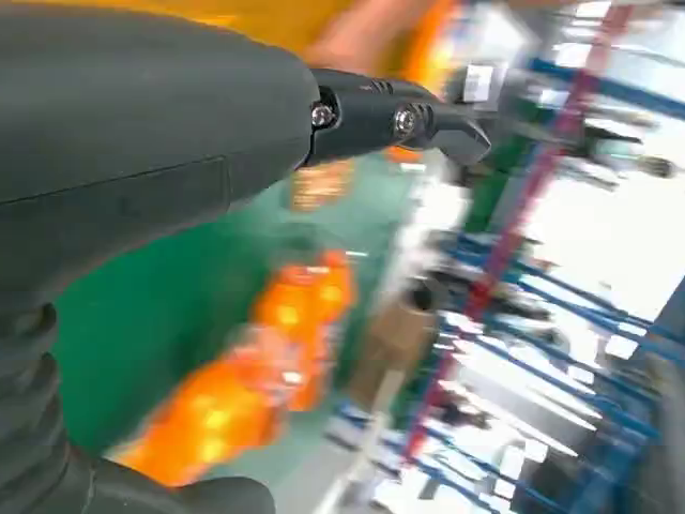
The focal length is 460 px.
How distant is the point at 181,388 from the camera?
0.513 metres

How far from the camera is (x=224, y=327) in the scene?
530 millimetres

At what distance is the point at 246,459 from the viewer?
2.398 ft

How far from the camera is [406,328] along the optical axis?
111.5 cm
